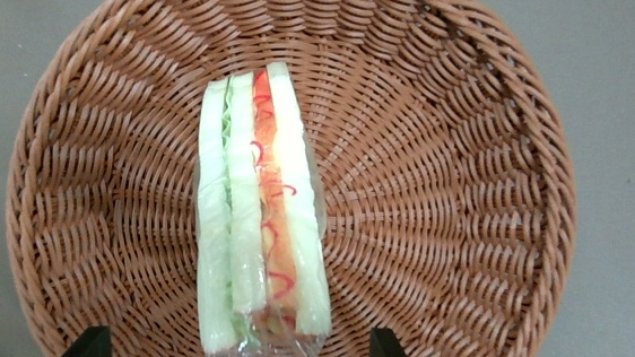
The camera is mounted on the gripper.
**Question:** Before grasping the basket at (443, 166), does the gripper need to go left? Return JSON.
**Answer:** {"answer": false}

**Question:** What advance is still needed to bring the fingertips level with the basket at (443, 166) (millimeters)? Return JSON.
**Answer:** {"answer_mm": 109}

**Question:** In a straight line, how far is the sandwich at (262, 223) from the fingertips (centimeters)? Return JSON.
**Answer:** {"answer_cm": 4.3}

